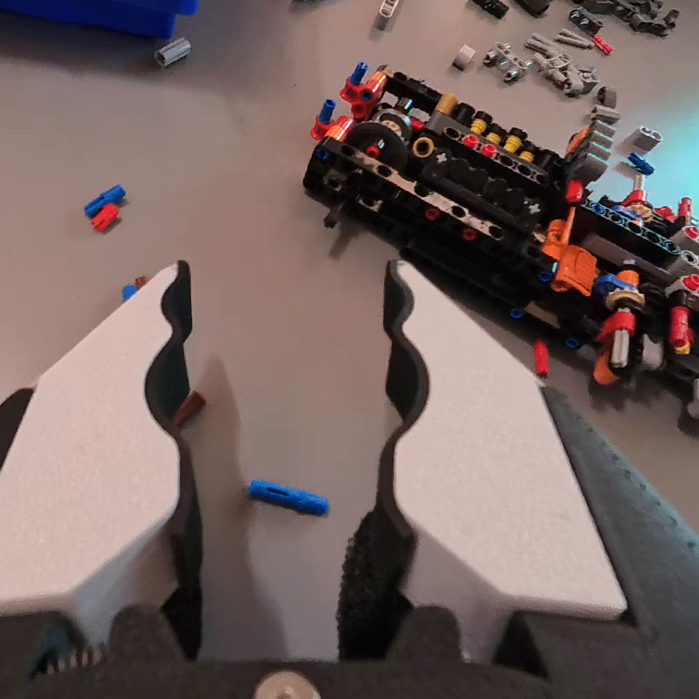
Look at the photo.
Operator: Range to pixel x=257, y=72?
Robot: 252 millimetres.
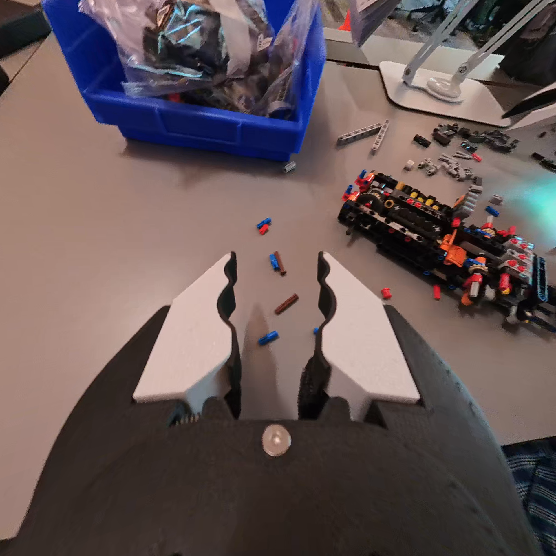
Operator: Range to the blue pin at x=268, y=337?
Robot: 176 millimetres.
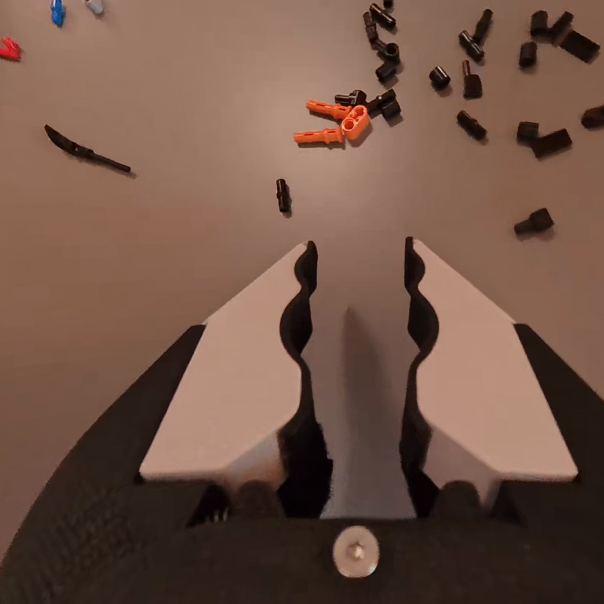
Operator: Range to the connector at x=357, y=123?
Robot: 182 millimetres.
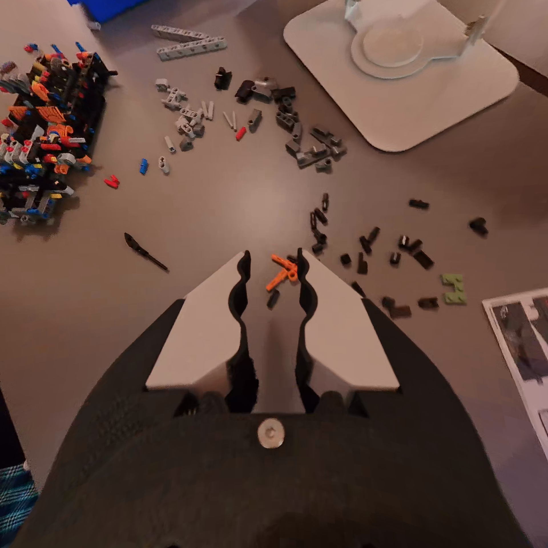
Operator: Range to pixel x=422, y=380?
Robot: 64 millimetres.
